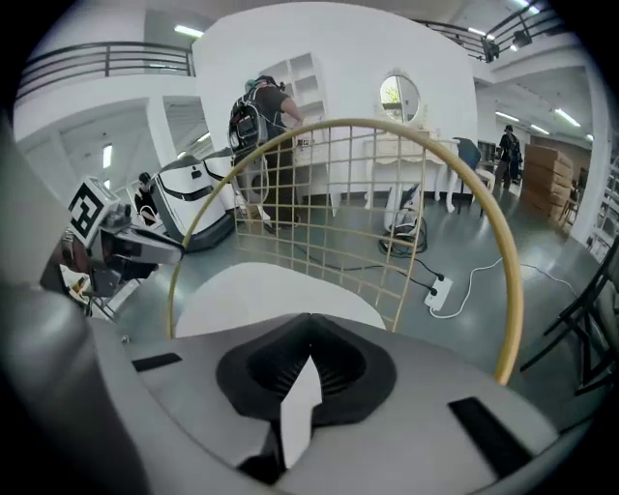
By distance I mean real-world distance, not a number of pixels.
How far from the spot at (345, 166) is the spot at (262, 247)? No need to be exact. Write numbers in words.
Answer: One hundred thirty-eight centimetres.
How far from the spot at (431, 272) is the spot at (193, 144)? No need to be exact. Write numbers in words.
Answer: Seven hundred thirty-three centimetres.
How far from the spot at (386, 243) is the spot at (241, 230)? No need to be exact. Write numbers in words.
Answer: One hundred sixty-two centimetres.
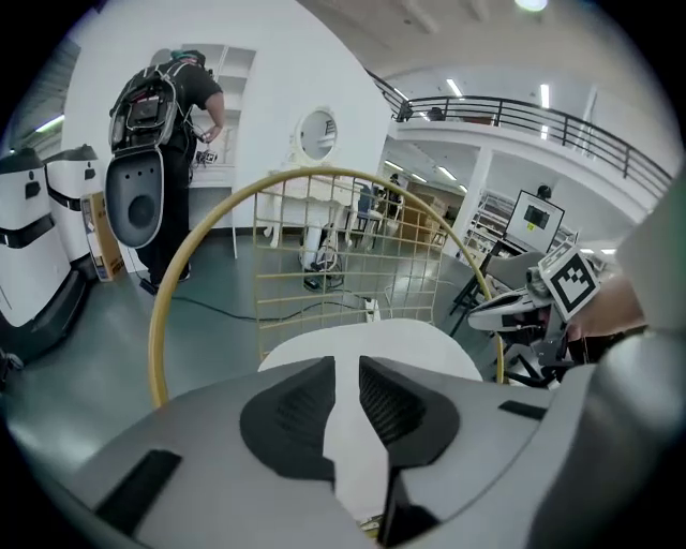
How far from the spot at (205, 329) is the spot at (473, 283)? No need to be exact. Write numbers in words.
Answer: One hundred seventy-one centimetres.
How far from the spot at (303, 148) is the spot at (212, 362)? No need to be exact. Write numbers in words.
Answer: Two hundred centimetres.
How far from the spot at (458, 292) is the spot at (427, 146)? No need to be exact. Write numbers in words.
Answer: Four hundred eight centimetres.
